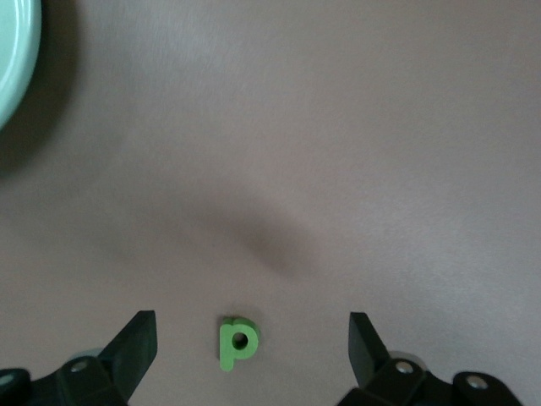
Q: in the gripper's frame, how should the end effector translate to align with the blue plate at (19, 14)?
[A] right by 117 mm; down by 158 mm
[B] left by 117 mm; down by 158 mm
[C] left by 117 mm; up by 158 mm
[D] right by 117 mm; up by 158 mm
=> C
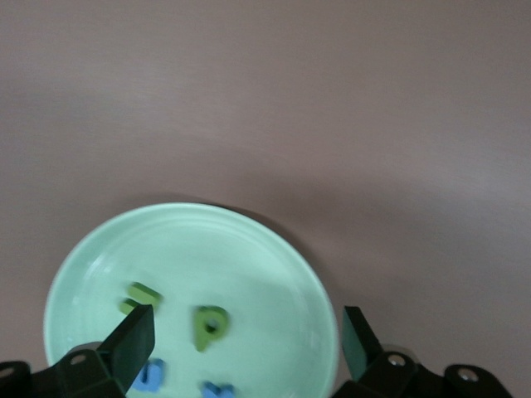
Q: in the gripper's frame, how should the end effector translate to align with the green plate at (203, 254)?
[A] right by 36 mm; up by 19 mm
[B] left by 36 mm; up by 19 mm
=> B
